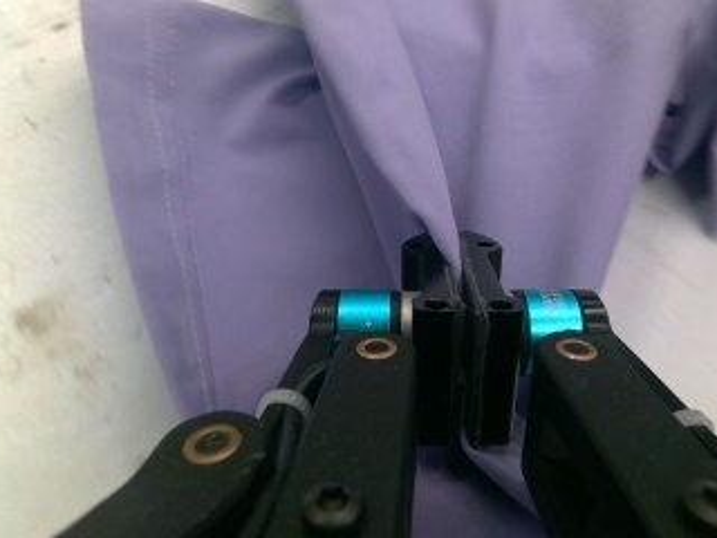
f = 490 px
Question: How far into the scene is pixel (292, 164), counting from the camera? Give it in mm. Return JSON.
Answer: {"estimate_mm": 123}

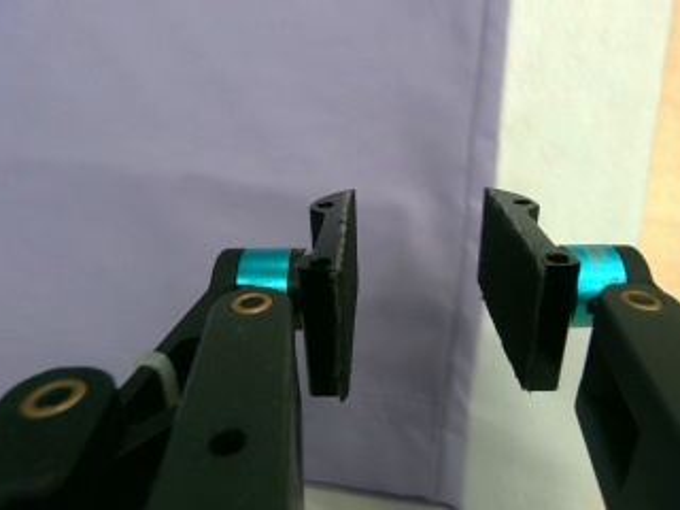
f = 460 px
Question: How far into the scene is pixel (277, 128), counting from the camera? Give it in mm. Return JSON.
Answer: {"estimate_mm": 157}

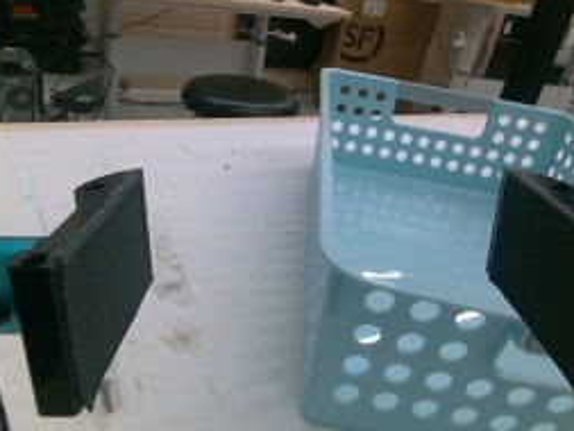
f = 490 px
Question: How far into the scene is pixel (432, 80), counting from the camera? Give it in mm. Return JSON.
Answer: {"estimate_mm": 2735}

